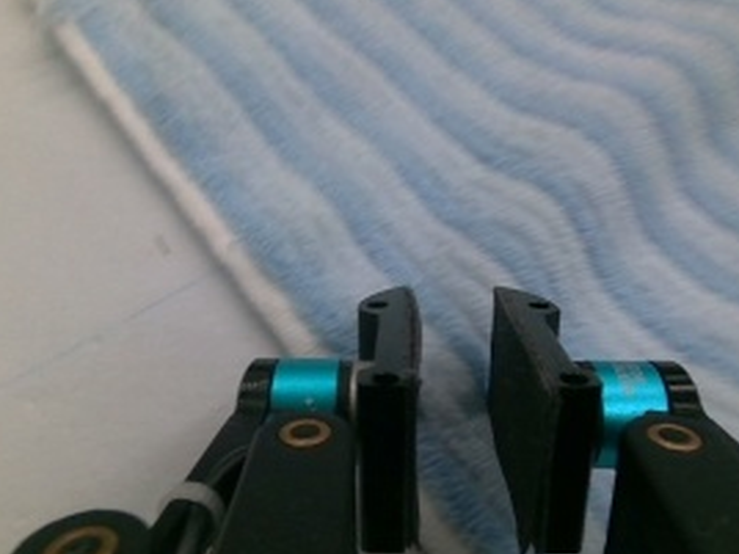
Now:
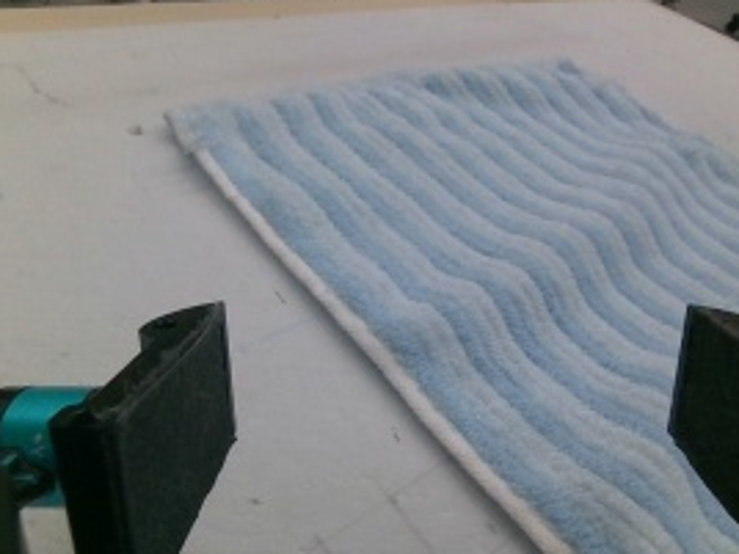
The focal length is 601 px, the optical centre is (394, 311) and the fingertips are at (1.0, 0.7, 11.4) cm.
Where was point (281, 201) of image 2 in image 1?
[175, 95]
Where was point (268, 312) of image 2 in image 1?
[143, 273]
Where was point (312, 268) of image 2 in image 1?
[215, 207]
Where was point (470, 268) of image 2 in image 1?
[454, 185]
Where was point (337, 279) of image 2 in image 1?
[248, 224]
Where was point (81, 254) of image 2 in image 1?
out of view
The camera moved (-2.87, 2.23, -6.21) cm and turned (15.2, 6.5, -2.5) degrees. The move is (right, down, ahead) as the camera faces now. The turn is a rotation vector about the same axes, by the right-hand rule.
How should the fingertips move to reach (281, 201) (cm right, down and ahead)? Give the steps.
Match in image 1: (175, 95)
Lens distortion: small
With the camera's turn undone = (175, 95) rotated by (-15.2, -6.5, 2.5) degrees = (116, 247)
Parallax in x = 116 - 281 = -165 px
Pixels from centre = 116 - 394 = -278 px
Depth = (focal length * move right - pixels from centre * move ahead) / parallax = (601 * (-2.87) - (-278) * (-6.21)) / (-165) = (-1724.87 - 1726.38) / (-165) = -3451.25 / (-165) = 20.9 cm
Right of the camera = (x - centre x) * depth / focal length = (281 - 394) * 20.9 / 601 = -3.9 cm
Down from the camera = (y - centre y) * depth / focal length = (201 - 311) * 20.9 / 601 = -3.8 cm
Offset = (right, down, depth) - fingertips = (-3.9, -3.8, 20.9) - (1.0, 0.7, 11.4) = (-4.9, -4.5, 9.5) cm
Between the fingers? no
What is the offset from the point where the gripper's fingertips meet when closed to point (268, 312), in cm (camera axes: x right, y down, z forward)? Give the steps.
Match in image 1: (143, 273)
Lens distortion: small
With the camera's turn undone = (143, 273) rotated by (-15.2, -6.5, 2.5) degrees = (52, 423)
Parallax in x = 52 - 268 = -216 px
Pixels from centre = 52 - 394 = -342 px
Depth = (focal length * move right - pixels from centre * move ahead) / parallax = (601 * (-2.87) - (-342) * (-6.21)) / (-216) = (-1724.87 - 2123.82) / (-216) = -3848.69 / (-216) = 17.8 cm
Right of the camera = (x - centre x) * depth / focal length = (268 - 394) * 17.8 / 601 = -3.7 cm
Down from the camera = (y - centre y) * depth / focal length = (312 - 311) * 17.8 / 601 = 0.0 cm
Offset = (right, down, depth) - fingertips = (-3.7, 0.0, 17.8) - (1.0, 0.7, 11.4) = (-4.7, -0.7, 6.4) cm
Between the fingers? no
